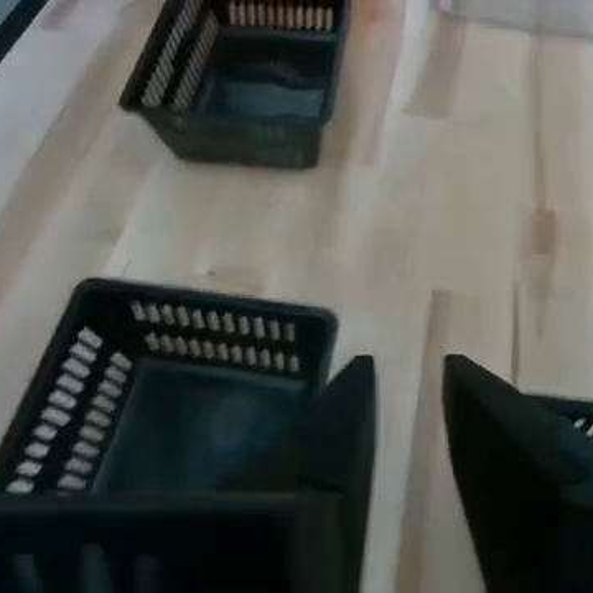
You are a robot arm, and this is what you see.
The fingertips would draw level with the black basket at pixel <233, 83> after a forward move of 30.2 cm.
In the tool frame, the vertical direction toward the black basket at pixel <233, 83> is up.
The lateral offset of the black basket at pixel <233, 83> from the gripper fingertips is 10.7 cm to the left.
